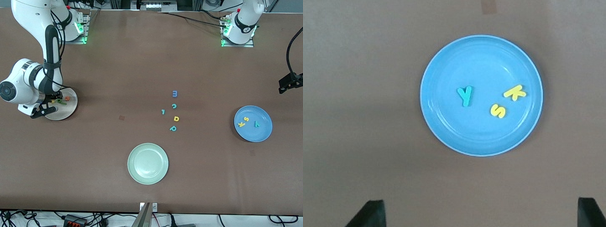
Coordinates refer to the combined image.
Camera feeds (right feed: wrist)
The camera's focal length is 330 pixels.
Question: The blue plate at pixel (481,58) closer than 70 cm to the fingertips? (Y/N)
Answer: Y

